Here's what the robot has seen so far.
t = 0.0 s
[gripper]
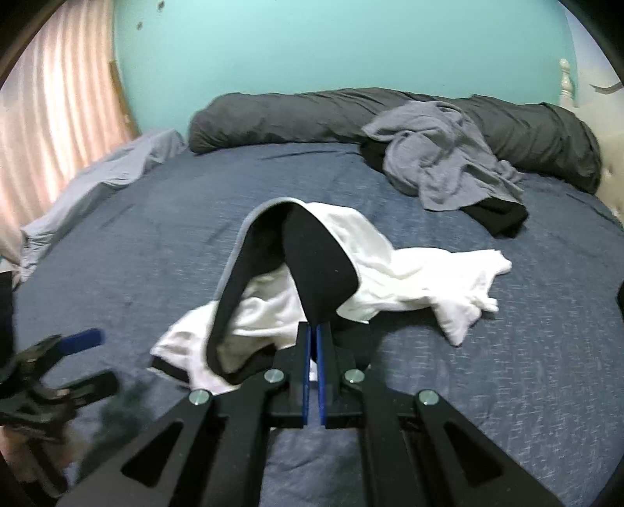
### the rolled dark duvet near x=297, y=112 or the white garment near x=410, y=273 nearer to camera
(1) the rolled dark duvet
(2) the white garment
2

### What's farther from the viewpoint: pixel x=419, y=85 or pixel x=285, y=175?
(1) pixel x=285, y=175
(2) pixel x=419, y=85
2

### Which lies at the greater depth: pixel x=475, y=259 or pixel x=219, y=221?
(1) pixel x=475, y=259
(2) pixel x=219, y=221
2

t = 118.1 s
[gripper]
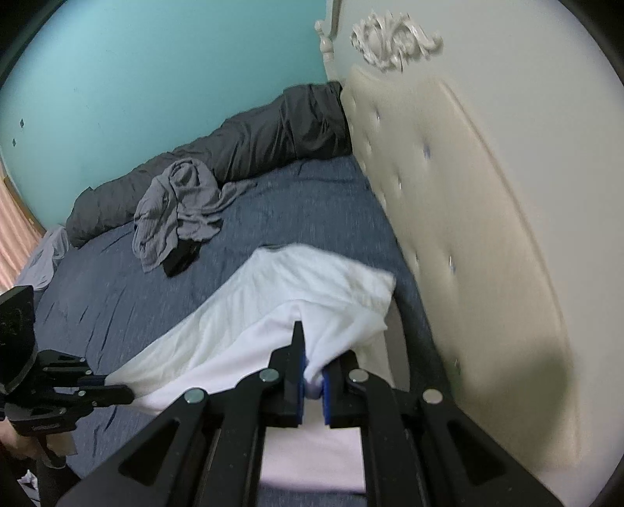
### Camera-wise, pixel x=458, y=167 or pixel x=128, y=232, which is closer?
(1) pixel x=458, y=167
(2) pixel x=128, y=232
1

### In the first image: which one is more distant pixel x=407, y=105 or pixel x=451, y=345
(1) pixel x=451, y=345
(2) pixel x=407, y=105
2

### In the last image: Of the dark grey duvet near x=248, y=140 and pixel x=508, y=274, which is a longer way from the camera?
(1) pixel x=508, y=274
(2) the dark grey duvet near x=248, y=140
2

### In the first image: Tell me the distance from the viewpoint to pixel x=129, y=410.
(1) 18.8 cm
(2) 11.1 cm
1

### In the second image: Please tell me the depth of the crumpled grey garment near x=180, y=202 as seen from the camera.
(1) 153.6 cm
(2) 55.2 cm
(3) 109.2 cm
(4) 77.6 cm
4

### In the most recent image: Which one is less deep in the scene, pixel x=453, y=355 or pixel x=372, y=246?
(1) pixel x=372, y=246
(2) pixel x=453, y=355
2

